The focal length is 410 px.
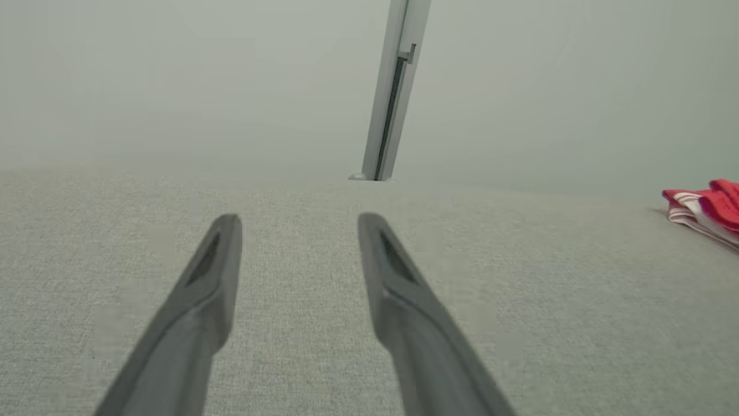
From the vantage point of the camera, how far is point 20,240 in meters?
0.29

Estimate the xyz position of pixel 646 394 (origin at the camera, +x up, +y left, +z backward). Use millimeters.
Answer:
(-112, -165, -268)

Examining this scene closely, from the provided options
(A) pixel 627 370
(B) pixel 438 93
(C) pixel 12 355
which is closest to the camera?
(C) pixel 12 355

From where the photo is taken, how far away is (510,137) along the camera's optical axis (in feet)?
2.78

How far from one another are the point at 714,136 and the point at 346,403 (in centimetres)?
102.1

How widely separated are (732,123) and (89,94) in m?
1.25

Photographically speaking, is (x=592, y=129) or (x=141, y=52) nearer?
(x=141, y=52)

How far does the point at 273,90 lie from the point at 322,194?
37.4cm

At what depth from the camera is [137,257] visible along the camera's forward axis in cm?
29.1

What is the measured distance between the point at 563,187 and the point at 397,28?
1.579 ft

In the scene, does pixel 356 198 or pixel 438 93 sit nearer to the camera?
pixel 356 198

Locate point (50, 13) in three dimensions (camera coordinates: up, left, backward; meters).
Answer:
(0.326, 0.530, -0.597)

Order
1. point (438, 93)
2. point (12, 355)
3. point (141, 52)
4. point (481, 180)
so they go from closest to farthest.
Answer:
point (12, 355)
point (141, 52)
point (438, 93)
point (481, 180)

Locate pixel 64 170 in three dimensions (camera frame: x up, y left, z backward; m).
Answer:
(0.043, 0.349, -0.421)

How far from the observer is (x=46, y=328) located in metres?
0.22

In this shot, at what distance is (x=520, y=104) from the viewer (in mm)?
816

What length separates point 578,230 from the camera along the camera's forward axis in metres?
0.46

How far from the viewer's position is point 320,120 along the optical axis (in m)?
0.78

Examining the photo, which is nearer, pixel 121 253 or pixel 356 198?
pixel 121 253

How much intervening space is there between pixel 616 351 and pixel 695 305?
119mm

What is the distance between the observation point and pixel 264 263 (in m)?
0.31

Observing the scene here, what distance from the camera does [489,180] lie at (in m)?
0.89

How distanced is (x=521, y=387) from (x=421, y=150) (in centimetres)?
62.0
